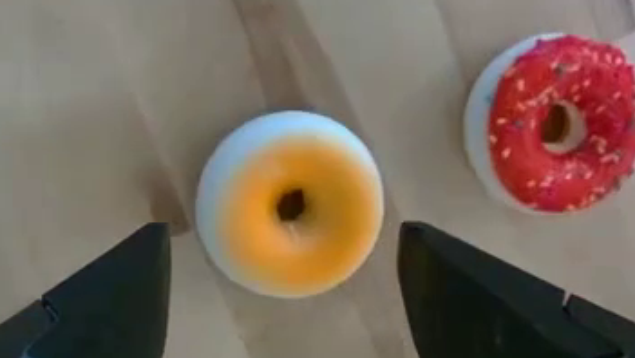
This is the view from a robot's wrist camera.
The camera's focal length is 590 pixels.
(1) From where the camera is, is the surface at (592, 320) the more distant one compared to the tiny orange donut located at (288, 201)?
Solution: No
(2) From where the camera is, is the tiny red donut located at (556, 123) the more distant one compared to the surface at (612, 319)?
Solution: Yes
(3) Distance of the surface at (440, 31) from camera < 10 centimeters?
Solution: No
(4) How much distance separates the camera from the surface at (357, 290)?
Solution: The surface at (357, 290) sits about 17.6 centimeters away.
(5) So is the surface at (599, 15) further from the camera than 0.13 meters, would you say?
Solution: Yes
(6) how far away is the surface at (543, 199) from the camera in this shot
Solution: It's about 16.2 centimeters away.
